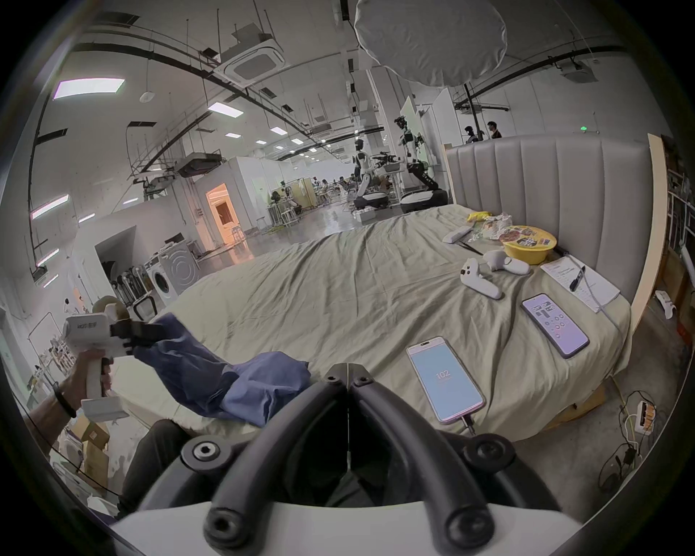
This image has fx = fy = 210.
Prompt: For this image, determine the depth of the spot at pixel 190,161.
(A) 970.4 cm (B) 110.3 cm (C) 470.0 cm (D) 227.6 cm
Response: C

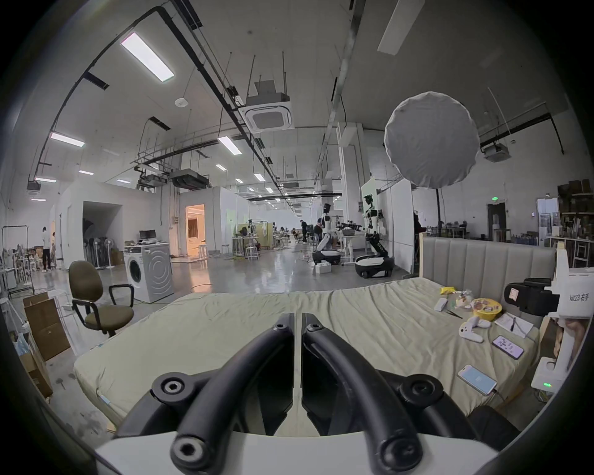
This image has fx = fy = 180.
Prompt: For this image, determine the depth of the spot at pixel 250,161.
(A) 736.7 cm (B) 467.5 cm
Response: A

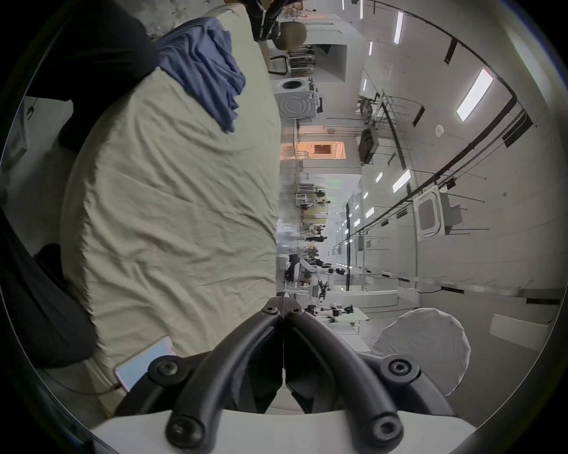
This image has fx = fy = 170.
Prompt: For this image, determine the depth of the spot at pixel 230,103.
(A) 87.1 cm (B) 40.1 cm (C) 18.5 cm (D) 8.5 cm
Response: B

